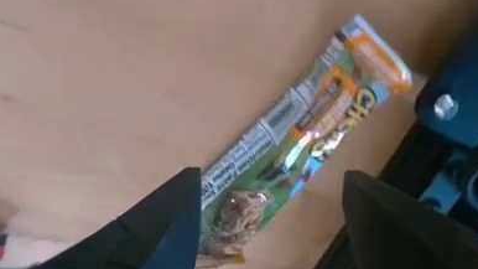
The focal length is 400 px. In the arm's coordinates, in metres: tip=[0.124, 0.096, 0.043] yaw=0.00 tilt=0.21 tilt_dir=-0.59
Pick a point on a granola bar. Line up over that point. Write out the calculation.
Granola bar: pixel (304, 143)
Going straight down, the gripper lands at: (239, 103)
Error right in the picture: about 0.027 m
Error up in the picture: about -0.019 m
Picture right, in the arm's axes = (cos(yaw), sin(yaw)) = (cos(0.00), sin(0.00)) = (1.000, 0.000)
Picture up, in the arm's axes = (-sin(yaw), cos(yaw)) = (0.000, 1.000)
Move = error right * picture right + error up * picture up = 0.027 * (1.000, 0.000) + (-0.019) * (0.000, 1.000) = (0.027, -0.019) m
Target = tip + move = (0.124, 0.096) + (0.027, -0.019) = (0.151, 0.077) m
Length of the move = sqrt(0.027^2 + (-0.019)^2) = 0.033 m
Lined up before the move (within 0.02 m)? 0.033 >= 0.02, so no
